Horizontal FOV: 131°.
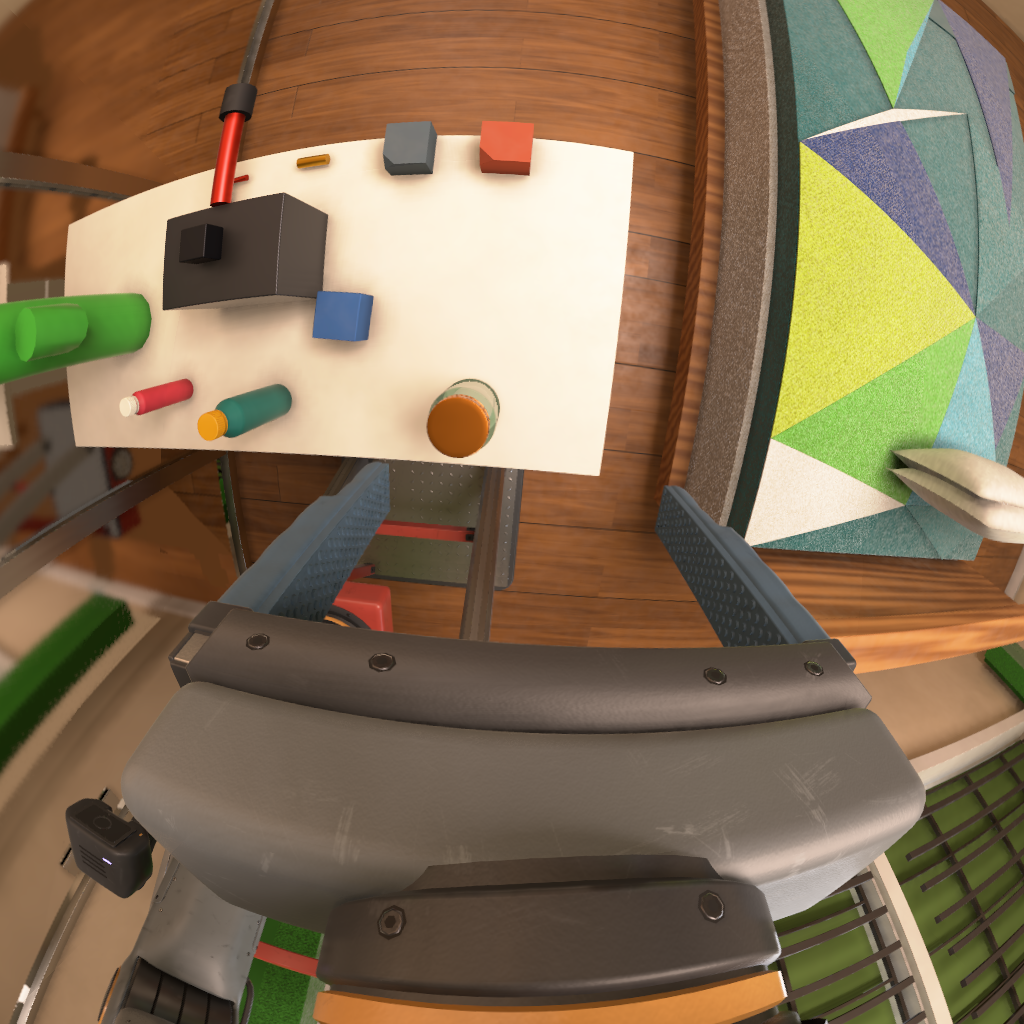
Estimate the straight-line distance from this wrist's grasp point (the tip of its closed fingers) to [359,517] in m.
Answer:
0.079

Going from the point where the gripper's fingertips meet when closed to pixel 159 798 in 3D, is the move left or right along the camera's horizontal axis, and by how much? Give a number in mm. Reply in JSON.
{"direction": "left", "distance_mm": 53}

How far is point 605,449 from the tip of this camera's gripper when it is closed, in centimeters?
125.4

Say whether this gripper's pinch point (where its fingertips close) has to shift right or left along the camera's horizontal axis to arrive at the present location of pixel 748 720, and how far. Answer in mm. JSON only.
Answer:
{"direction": "right", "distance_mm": 33}

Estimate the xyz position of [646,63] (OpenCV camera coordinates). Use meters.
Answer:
(0.434, -1.448, 0.881)

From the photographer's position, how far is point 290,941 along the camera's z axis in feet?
1.667

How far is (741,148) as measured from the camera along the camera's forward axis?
29.55 inches

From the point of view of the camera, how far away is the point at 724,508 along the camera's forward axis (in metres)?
0.968

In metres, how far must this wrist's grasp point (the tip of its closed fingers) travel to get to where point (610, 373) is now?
0.401

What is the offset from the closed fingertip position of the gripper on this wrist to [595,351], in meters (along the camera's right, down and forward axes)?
(0.100, -0.197, 0.332)

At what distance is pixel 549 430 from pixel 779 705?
537 millimetres

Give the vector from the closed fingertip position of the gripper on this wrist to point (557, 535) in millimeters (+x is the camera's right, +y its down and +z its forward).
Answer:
(149, 87, 1326)

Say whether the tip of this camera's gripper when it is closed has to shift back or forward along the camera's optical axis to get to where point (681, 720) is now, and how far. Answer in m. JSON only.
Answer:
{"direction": "back", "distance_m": 0.146}

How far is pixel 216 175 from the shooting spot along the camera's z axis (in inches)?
12.84

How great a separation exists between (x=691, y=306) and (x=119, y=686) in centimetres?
191.5

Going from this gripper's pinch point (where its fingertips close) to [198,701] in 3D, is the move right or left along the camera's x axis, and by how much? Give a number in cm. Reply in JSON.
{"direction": "left", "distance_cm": 5.5}

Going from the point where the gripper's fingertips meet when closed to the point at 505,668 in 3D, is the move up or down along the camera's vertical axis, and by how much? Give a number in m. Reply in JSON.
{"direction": "down", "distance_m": 0.033}

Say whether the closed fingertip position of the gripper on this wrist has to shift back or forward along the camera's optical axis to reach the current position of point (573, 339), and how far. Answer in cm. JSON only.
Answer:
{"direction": "forward", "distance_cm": 32.7}

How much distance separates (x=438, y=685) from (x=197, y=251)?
0.528m

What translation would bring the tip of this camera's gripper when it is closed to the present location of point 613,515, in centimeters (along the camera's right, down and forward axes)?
(33.9, 1.9, 129.2)
